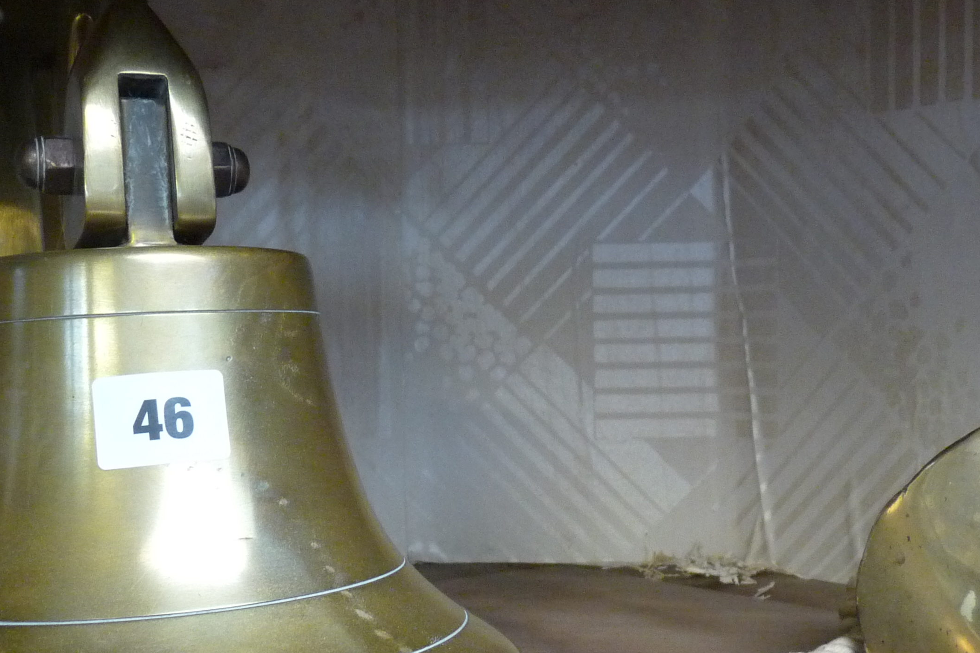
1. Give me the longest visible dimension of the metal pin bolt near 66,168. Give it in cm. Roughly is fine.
7 cm
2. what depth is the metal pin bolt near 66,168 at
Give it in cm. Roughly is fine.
61 cm
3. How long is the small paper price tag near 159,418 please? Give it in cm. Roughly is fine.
4 cm
